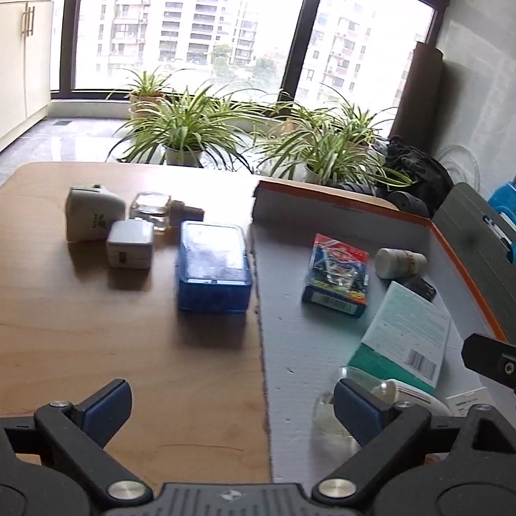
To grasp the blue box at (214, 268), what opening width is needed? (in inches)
About 2.3 in.
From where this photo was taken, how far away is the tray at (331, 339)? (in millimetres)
The depth is 285 mm.
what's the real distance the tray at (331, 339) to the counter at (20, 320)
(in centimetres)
Around 25.5 cm.
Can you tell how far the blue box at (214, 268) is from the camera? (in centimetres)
The blue box at (214, 268) sits about 27.7 cm away.
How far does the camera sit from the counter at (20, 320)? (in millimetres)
About 243 mm from the camera.
